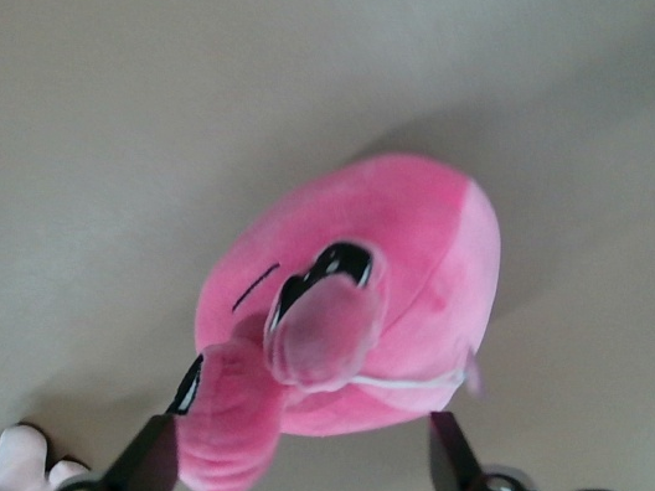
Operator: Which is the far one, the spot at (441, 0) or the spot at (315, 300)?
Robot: spot at (441, 0)
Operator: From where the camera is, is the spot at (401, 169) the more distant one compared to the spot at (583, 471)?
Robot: no
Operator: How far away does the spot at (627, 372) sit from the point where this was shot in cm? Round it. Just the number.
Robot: 35
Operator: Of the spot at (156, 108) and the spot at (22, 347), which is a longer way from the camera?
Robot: spot at (22, 347)
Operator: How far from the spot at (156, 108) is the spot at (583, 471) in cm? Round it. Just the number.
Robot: 43
